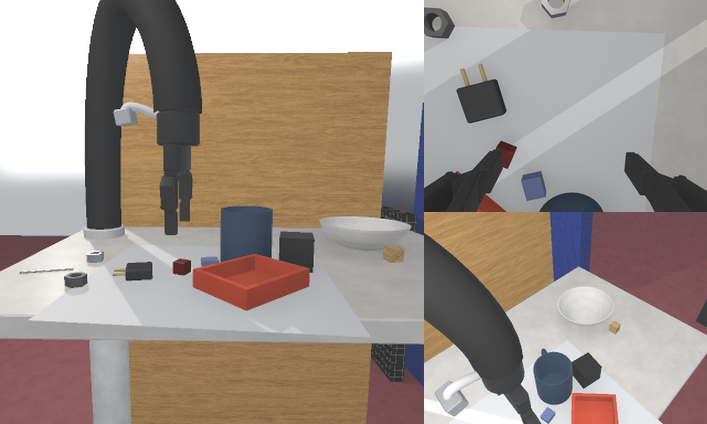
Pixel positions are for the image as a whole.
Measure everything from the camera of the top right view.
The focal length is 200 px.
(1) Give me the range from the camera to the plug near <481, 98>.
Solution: Around 20.4 cm.
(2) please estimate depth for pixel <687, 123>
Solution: Close to 23.9 cm.
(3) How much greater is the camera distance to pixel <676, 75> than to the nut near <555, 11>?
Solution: About 3.2 cm further away.
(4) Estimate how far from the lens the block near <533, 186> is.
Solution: Approximately 22.6 cm.
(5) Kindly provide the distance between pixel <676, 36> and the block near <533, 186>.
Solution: Somewhere around 22.6 cm.
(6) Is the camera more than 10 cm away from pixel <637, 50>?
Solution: yes
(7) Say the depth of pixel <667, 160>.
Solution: The depth is 24.6 cm.
